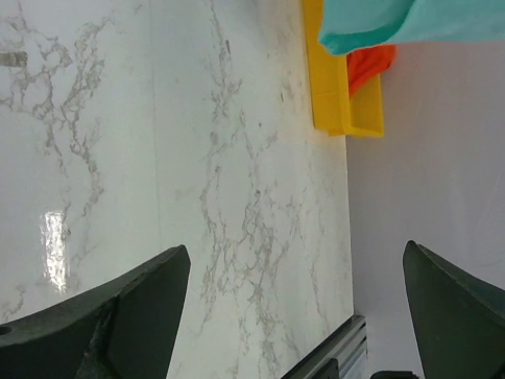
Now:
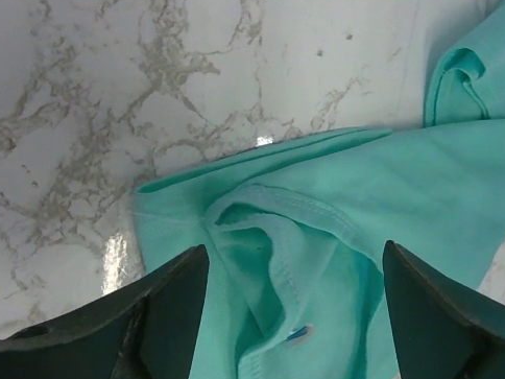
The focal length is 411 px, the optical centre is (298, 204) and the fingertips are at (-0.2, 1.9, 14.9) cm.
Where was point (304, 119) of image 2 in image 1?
[67, 40]
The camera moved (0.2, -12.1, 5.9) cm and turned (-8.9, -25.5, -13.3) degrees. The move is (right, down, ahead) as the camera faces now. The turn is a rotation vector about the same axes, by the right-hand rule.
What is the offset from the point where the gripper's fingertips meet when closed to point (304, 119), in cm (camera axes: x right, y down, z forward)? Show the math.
Same point in image 1: (67, 40)
Lens distortion: small
Without the rotation = (67, 40) rotated by (8.9, 25.5, 13.3) degrees = (308, -43)
Parallax in y = -43 - 119 = -162 px
Pixels from centre = -43 - 204 = -247 px
Depth = (focal length * move down - pixels from centre * move ahead) / parallax = (411 * (-12.1) - (-247) * 5.9) / (-162) = (-4973.1 - (-1457.3)) / (-162) = -3515.8 / (-162) = 21.7 cm
Right of the camera = (x - centre x) * depth / focal length = (304 - 298) * 21.7 / 411 = 0.3 cm
Down from the camera = (y - centre y) * depth / focal length = (119 - 204) * 21.7 / 411 = -4.5 cm
From the fingertips = (right, down, depth) - fingertips = (0.3, -4.5, 21.7) - (-0.2, 1.9, 14.9) = (0.5, -6.4, 6.8) cm
Between the fingers? no
